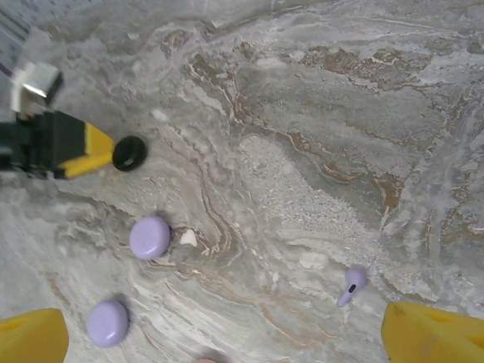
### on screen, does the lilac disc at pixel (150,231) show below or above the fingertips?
above

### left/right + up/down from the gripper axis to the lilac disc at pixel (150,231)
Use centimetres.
7.6 centimetres left; 11.0 centimetres down

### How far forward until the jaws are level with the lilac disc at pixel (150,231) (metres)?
0.233 metres

